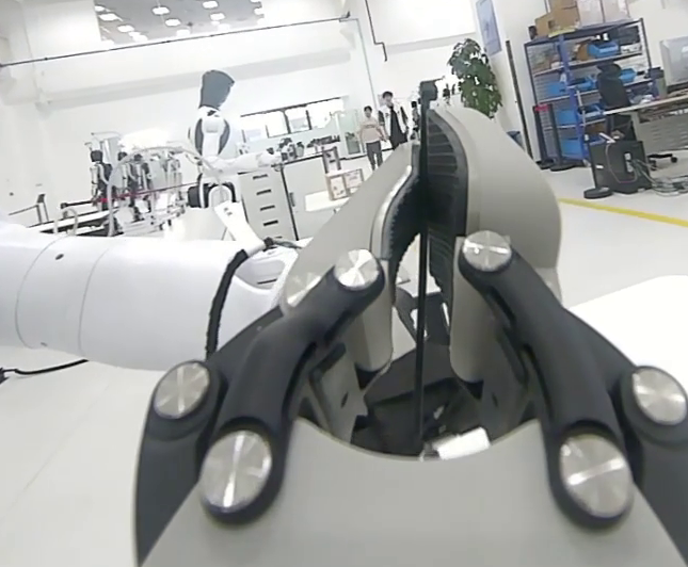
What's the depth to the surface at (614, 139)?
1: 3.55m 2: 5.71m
1
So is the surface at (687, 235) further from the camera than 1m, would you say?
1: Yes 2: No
1
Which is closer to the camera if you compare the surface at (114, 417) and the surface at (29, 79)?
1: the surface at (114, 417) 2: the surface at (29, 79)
1
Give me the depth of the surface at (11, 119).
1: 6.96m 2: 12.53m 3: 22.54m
1
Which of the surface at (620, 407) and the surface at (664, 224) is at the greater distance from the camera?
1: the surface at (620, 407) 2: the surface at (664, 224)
2
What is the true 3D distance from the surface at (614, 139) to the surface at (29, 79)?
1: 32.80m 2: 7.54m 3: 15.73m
2
